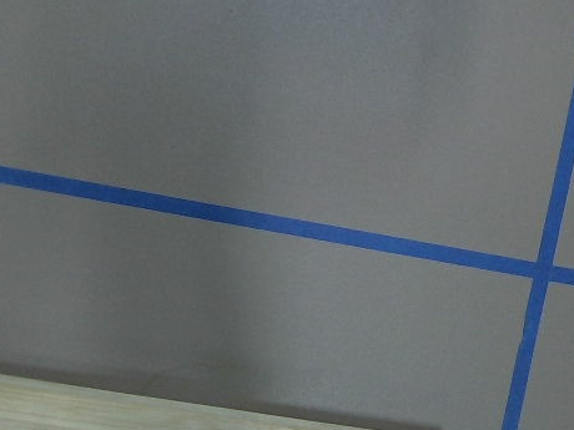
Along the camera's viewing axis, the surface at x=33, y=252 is 35.2 cm out.
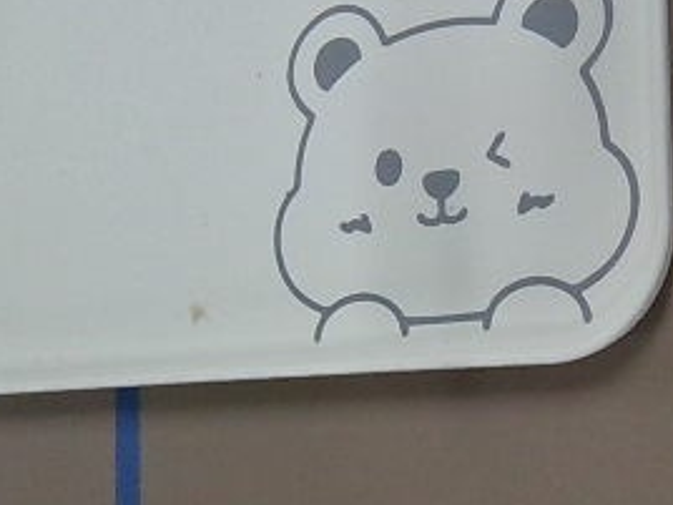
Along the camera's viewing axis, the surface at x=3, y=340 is 42.4 cm out.
